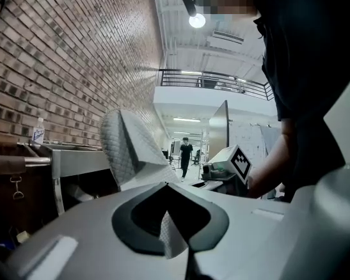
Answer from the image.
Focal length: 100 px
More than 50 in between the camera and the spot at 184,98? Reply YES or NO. YES.
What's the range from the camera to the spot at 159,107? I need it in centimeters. About 312.0 cm.
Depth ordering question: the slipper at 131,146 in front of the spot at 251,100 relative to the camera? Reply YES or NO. YES.
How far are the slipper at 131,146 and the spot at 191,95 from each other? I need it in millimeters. About 3061 mm.
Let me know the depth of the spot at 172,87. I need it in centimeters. About 283.1 cm.
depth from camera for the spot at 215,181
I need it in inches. About 7.0 in.
